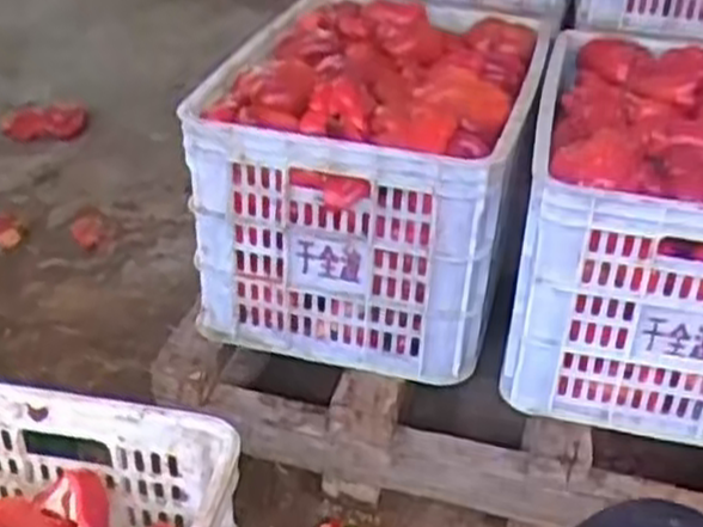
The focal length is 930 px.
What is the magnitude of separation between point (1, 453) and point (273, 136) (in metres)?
0.41

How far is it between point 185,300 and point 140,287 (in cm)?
10.2

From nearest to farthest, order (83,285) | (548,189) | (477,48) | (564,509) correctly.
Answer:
(548,189), (564,509), (477,48), (83,285)

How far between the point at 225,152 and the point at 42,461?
0.36m

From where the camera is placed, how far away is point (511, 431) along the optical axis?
1365 mm

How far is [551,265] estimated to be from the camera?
954mm

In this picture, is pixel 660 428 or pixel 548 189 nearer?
pixel 548 189

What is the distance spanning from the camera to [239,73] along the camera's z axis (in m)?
1.11

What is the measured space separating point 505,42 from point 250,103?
42.5 cm

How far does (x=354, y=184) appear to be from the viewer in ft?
3.23

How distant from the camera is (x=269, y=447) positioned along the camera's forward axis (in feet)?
3.63

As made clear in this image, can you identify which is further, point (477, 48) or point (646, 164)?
point (477, 48)

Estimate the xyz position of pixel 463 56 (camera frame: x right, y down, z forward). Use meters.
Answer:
(0.143, -0.263, 1.202)

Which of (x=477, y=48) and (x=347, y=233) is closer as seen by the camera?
(x=347, y=233)

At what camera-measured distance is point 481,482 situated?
1045 mm

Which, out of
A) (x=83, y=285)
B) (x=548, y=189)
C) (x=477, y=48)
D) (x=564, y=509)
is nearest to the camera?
(x=548, y=189)

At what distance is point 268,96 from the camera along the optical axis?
3.448 ft

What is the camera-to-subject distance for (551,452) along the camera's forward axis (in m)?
1.00

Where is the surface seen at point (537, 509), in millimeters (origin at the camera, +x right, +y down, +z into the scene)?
(209, 276, 1028)

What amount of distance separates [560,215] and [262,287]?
35.8 cm

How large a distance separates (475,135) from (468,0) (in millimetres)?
412

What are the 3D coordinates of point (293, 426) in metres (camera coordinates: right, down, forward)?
(-0.069, 0.192, 1.094)

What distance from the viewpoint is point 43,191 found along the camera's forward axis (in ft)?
5.84
